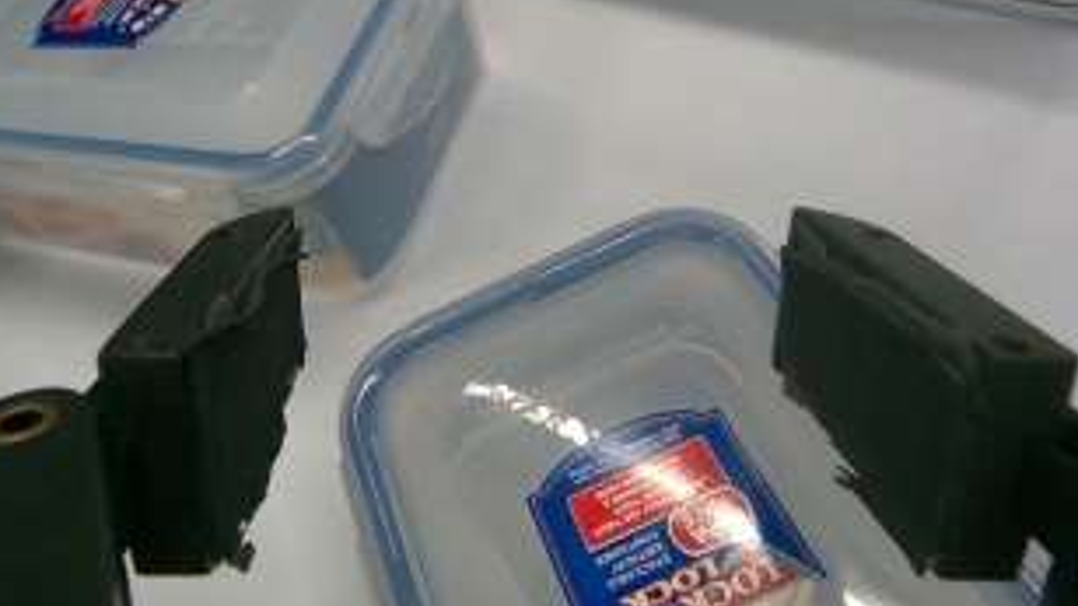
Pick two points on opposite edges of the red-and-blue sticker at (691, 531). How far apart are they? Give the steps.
Real span: about 3.6 cm
Edges: (567, 594), (771, 492)
Apparent span = sqrt((771 - 567)^2 + (594 - 492)^2) = 228 px
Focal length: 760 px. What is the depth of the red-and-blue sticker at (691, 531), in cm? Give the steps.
Depth = focal length * real span / apparent span = 760 * 3.6 / 228 = 12.0 cm
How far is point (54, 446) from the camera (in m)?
0.062
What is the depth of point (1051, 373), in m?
0.066
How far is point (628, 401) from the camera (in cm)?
13.7
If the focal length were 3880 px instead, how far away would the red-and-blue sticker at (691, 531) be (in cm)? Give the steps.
Depth = focal length * real span / apparent span = 3880 * 3.6 / 228 = 61.3 cm
